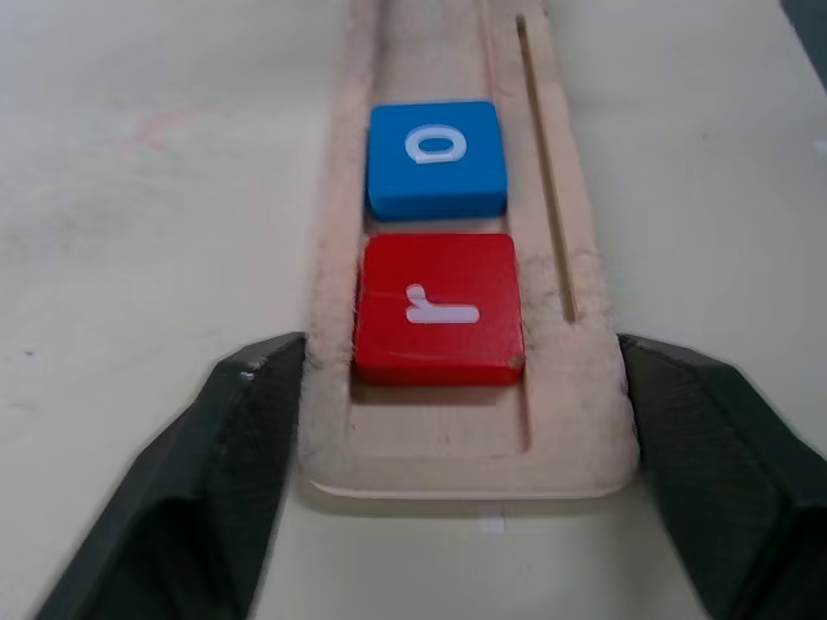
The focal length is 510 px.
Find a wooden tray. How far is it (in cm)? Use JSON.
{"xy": [549, 435], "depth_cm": 8.2}
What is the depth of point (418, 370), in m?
0.086
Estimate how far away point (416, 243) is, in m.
0.097
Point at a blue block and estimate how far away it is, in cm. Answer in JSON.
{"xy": [434, 154], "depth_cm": 10.7}
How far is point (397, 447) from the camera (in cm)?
8.4
